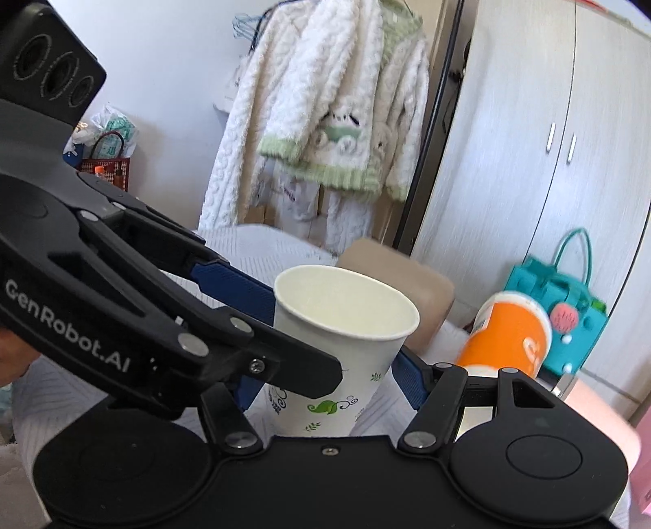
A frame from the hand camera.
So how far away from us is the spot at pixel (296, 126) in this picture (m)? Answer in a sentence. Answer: The range from the camera to the spot at pixel (296, 126) is 0.62 m.
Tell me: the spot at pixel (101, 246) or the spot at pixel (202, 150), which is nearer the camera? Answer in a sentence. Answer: For the spot at pixel (101, 246) versus the spot at pixel (202, 150), closer to the camera is the spot at pixel (101, 246).
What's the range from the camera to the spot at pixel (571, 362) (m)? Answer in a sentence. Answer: The spot at pixel (571, 362) sits 0.57 m from the camera.
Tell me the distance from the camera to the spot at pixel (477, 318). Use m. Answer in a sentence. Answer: The distance from the camera to the spot at pixel (477, 318) comes out to 0.26 m.
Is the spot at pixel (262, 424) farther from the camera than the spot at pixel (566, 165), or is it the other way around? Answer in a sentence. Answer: As for the spot at pixel (262, 424) and the spot at pixel (566, 165), the farther away is the spot at pixel (566, 165).
